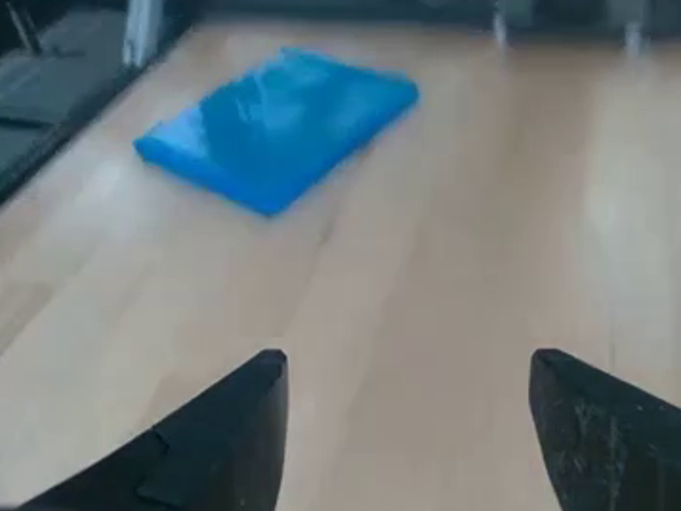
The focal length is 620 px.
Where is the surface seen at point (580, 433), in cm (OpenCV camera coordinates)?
(3.4, 2.5, 8.5)

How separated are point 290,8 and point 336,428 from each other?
0.455 metres

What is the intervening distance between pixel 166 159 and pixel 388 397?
242mm

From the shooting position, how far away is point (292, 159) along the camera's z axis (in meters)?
0.410

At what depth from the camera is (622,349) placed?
0.292 m

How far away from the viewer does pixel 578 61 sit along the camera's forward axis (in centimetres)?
50.7

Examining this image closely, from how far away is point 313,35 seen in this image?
22.74 inches

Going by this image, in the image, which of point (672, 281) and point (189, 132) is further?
point (189, 132)

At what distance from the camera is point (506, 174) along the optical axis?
40.1 centimetres

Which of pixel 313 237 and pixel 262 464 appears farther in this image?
pixel 313 237

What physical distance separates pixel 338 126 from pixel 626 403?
37.3cm

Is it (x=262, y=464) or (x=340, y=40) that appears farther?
(x=340, y=40)

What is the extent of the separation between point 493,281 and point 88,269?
232mm

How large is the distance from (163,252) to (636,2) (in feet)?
1.419

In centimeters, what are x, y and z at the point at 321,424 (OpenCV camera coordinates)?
(-0.9, 7.6, 27.4)

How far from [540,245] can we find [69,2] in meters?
0.569

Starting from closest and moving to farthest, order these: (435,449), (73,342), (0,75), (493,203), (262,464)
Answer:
1. (262,464)
2. (435,449)
3. (73,342)
4. (493,203)
5. (0,75)

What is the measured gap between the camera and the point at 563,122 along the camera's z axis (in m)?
0.442

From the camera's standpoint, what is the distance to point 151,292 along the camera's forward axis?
344 mm

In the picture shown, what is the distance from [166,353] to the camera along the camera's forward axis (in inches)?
12.22

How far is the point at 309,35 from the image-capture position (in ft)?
1.897

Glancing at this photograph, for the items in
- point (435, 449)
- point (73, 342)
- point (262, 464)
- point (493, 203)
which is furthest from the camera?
point (493, 203)

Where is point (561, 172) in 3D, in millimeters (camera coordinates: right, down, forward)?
(142, -53, 399)
